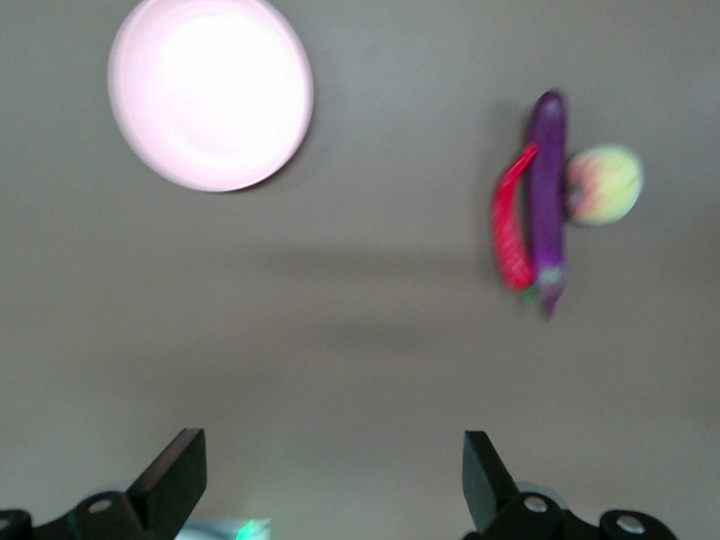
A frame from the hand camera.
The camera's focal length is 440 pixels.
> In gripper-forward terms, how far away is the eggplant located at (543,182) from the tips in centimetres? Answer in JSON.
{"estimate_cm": 30.5}
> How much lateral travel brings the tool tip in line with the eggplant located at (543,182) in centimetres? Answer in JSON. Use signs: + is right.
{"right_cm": 19.9}
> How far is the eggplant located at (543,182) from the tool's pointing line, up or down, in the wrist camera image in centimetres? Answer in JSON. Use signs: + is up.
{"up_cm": 13.3}
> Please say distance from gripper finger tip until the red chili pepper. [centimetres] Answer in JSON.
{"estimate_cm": 37.8}
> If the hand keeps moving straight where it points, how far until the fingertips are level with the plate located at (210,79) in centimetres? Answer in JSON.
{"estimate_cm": 30.8}
